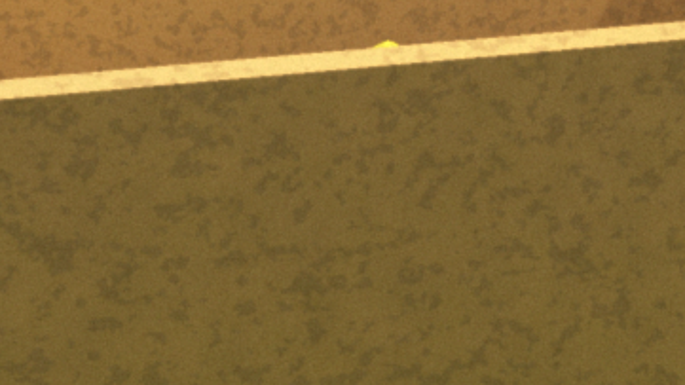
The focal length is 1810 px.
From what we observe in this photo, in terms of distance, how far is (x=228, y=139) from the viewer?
0.37 metres

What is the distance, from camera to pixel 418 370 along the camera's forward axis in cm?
41.5

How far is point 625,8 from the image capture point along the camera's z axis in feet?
1.98

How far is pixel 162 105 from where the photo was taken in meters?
0.36
